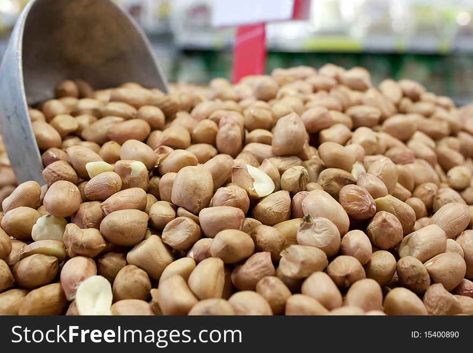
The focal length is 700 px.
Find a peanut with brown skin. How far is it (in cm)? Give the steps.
Pixel: (150, 256)
Edge pixels: (129, 251), (172, 261)
Size in pixels = sqrt((172 - 129)^2 + (261 - 251)^2) = 44 px
True size: about 1.3 cm
Distance = focal length * true size / size in pixels = 700 * 1.3 / 44 = 20.7 cm
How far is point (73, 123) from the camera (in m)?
0.27
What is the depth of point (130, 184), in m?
0.23
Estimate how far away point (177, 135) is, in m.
0.26
